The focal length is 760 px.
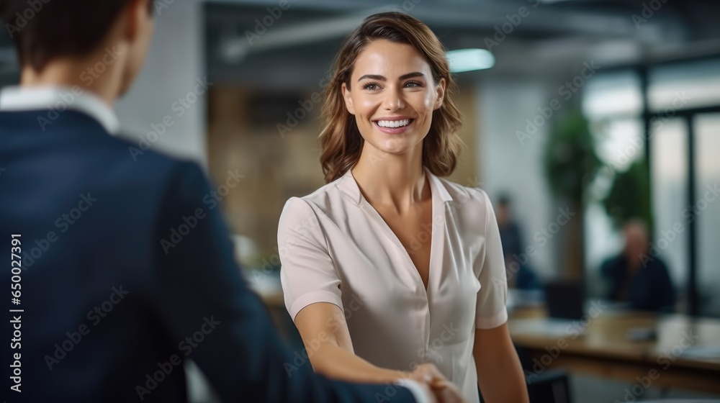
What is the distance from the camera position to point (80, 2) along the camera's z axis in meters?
0.96

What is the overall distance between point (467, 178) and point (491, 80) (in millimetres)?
1382

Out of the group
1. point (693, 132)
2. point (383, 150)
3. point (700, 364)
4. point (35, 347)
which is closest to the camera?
point (35, 347)

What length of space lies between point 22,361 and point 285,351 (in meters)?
0.34

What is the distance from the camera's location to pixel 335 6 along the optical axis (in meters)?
6.58

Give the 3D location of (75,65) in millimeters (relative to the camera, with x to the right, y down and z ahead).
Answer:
(-368, -176, 981)

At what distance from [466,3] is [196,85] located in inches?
104

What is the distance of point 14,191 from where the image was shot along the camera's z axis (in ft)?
3.09

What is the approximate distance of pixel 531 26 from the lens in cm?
805

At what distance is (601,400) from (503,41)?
198 inches

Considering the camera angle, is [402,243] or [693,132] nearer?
[402,243]

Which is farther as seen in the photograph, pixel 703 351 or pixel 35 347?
pixel 703 351

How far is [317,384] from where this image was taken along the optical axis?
41.3 inches

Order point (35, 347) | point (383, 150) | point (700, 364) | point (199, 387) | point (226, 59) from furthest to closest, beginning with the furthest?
point (226, 59)
point (199, 387)
point (700, 364)
point (383, 150)
point (35, 347)

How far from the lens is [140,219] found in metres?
0.91

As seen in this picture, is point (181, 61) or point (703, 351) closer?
point (703, 351)

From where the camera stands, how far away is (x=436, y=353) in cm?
139

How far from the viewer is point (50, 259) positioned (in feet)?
3.01

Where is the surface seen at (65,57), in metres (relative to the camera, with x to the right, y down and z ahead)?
(-0.38, -0.19, 0.98)

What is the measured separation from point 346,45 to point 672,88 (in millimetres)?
7494

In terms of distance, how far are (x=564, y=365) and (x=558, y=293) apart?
0.72m

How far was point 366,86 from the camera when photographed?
139 centimetres

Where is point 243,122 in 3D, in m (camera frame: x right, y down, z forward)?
(-1.58, -1.07, 10.30)
